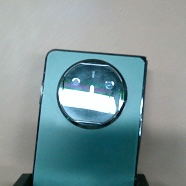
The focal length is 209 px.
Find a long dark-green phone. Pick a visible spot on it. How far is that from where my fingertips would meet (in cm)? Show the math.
Where the fingertips would meet: at (84, 182), depth ≈ 16.4 cm
Long dark-green phone: at (89, 149), depth ≈ 13.6 cm
Ahead = object depth − fingertip depth = 13.6 − 16.4 = -2.8 cm
Right of the fingertips ≈ 0.5 cm
Down from the fingertips ≈ -3.2 cm
Distance = √(ahead² + right² + down²) = √((-2.8)² + 0.5² + (-3.2)²) = 4.3 cm
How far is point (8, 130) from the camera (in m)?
0.17
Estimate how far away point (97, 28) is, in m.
0.17
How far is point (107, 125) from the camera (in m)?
0.14
